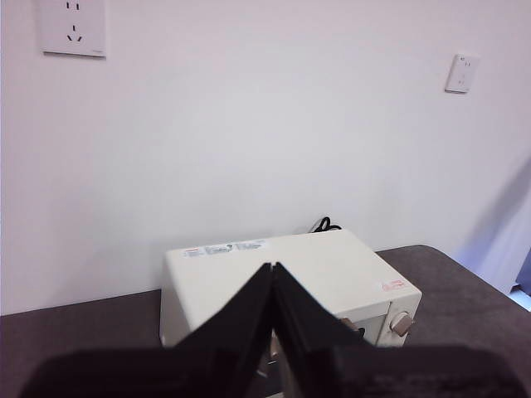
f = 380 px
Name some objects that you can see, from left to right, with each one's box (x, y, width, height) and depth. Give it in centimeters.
white wall socket: [38, 0, 68, 56]; 55.3 cm
white wall socket: [445, 54, 35, 39]; 94.0 cm

